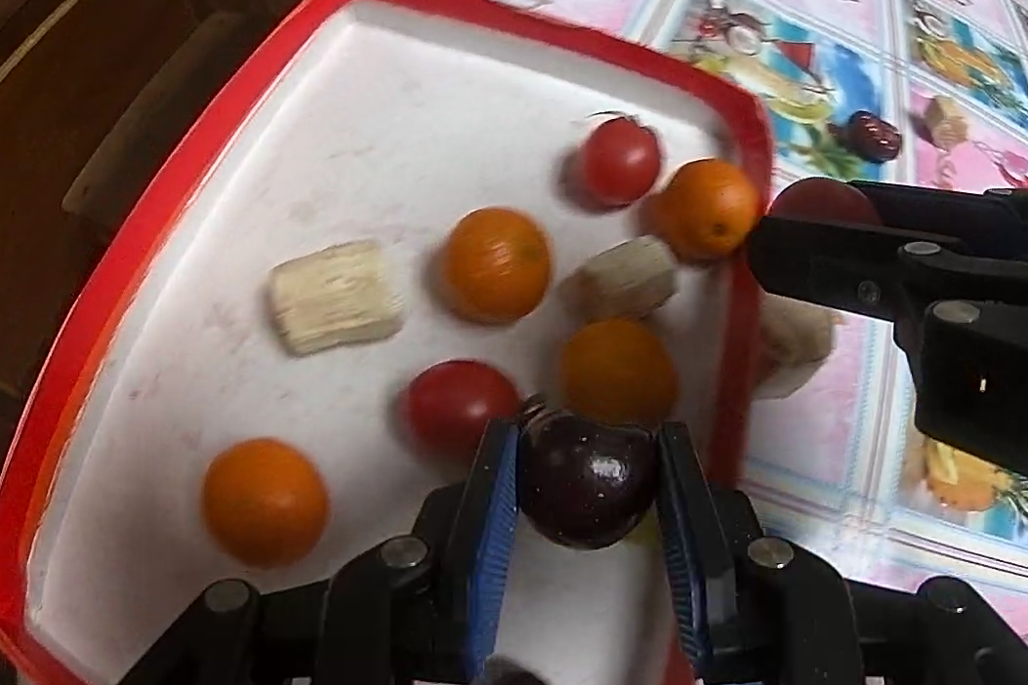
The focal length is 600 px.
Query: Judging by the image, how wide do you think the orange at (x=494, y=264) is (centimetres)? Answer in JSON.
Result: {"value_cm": 3.5}
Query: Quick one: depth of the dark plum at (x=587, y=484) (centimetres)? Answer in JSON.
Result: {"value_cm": 10.8}
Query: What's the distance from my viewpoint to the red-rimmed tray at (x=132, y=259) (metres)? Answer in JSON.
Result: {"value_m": 0.153}
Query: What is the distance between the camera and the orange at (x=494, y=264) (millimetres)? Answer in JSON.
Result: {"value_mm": 168}
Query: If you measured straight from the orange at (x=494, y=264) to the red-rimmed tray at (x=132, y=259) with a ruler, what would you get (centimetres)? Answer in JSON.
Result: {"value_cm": 12.1}
